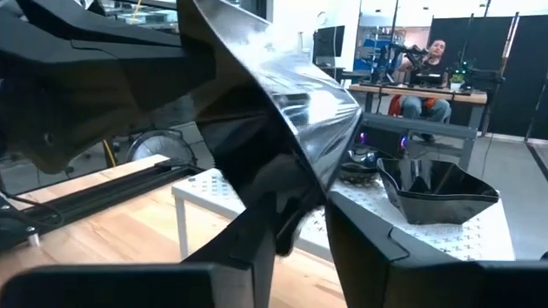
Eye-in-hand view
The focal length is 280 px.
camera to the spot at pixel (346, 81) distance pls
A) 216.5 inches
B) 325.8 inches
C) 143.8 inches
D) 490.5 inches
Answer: C
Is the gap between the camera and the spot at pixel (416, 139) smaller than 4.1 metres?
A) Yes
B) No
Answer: A
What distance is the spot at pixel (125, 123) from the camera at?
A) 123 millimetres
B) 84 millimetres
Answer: A
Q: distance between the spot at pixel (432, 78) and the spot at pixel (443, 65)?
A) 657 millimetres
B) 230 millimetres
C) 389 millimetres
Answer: B
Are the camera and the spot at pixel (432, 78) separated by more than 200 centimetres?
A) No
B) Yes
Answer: B
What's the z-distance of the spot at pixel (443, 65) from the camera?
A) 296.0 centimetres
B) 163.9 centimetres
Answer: A
